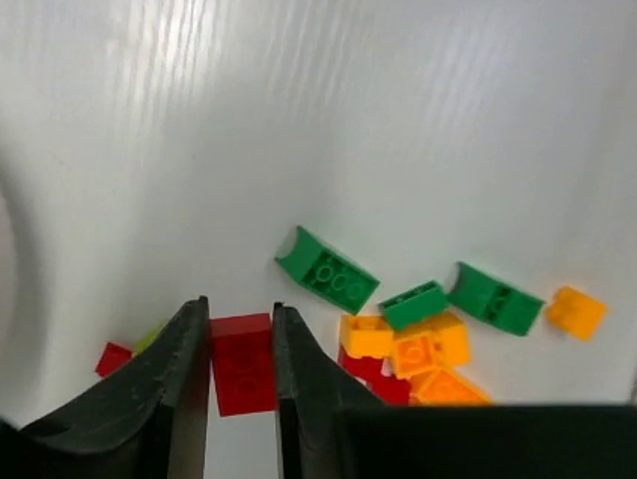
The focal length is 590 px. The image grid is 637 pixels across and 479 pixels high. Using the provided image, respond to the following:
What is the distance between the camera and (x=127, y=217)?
0.200 meters

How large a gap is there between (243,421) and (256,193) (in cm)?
8.8

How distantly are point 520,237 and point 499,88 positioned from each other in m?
0.056

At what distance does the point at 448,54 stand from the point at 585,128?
0.197 ft

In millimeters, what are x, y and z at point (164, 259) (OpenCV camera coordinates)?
(-55, 7, 206)

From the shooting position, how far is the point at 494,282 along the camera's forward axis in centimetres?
21.3

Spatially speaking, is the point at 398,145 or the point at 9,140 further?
the point at 398,145

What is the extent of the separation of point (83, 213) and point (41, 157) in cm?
2.3

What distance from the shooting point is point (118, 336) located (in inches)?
8.21

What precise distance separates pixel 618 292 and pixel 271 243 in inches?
5.53

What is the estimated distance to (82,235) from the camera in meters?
0.198

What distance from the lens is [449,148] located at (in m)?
0.217

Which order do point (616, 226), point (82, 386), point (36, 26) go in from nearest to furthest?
point (36, 26) → point (82, 386) → point (616, 226)

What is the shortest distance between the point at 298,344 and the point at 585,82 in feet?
0.547

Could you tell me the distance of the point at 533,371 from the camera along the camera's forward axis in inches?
9.61

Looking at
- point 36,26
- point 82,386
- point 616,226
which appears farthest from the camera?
point 616,226

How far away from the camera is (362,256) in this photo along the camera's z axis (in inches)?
8.65

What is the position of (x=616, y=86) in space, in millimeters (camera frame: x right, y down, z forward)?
(108, -56, 224)

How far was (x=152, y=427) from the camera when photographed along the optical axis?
0.076m

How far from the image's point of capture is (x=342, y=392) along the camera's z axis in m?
0.089

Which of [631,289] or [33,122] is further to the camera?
[631,289]

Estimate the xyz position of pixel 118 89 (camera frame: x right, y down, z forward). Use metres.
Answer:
(-0.066, -0.050, 0.191)

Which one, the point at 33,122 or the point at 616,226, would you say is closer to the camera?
the point at 33,122
